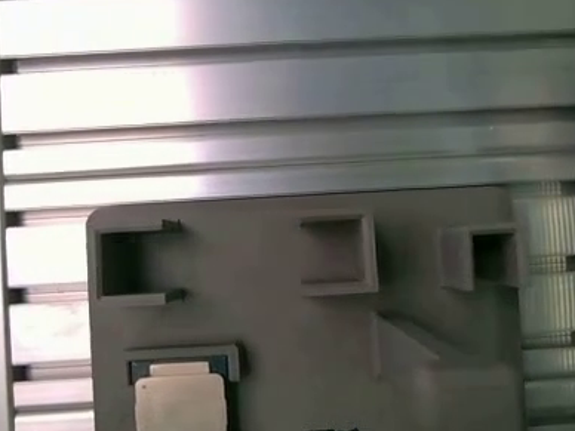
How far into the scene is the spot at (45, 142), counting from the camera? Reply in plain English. Its depth is about 12.2 inches.
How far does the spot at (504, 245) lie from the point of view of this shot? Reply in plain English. 10.7 inches from the camera.
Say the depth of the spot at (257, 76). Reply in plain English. Somewhere near 12.2 inches.
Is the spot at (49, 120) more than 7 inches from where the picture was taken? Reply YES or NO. YES
